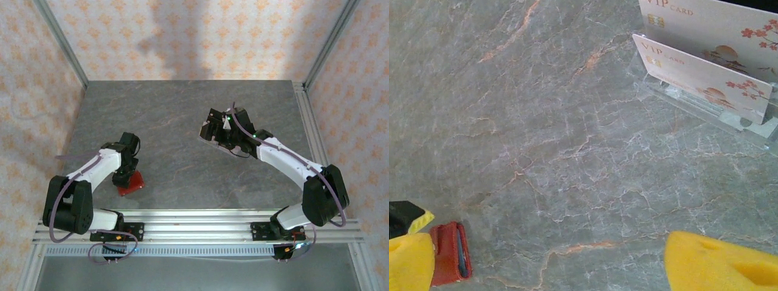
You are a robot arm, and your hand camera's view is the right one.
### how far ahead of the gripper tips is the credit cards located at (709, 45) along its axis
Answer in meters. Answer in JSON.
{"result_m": 0.105}

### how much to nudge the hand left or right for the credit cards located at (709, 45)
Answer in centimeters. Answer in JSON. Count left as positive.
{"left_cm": -9.5}

